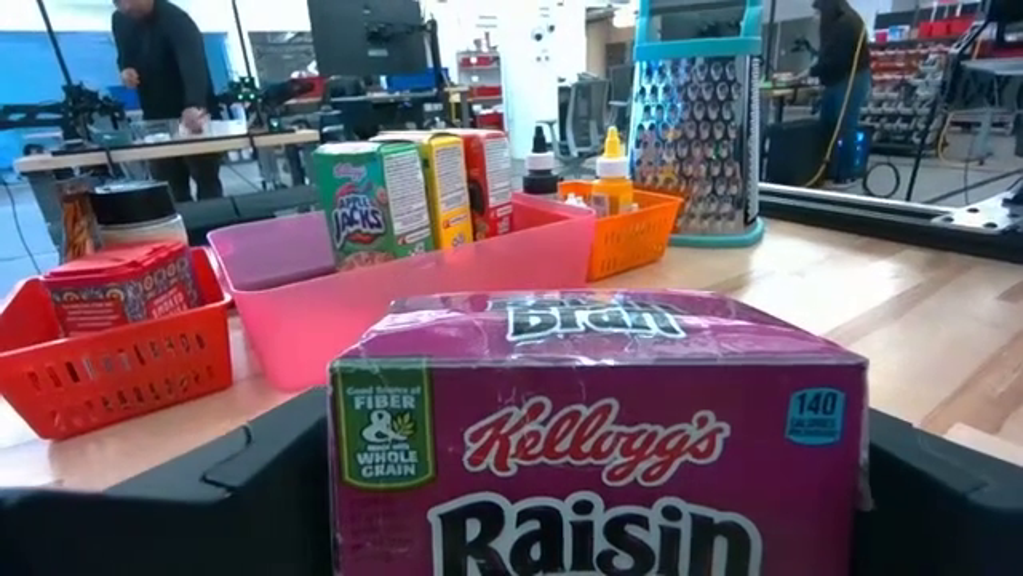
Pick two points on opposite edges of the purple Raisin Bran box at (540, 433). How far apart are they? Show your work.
Physical size ≈ 6.4 cm
Edge pixels: (333, 433), (862, 433)
Size in the image = 862 − 333 = 529 px
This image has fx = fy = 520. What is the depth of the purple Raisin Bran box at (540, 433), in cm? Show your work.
Distance = focal length × physical size ÷ size in the image = 520 × 6.4 ÷ 529 = 6.3 cm
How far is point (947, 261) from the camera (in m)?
0.438
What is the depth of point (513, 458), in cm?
6.2
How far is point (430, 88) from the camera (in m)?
3.434
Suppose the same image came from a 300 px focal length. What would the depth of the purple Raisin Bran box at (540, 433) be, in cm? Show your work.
Distance = focal length × physical size ÷ size in the image = 300 × 6.4 ÷ 529 = 3.6 cm
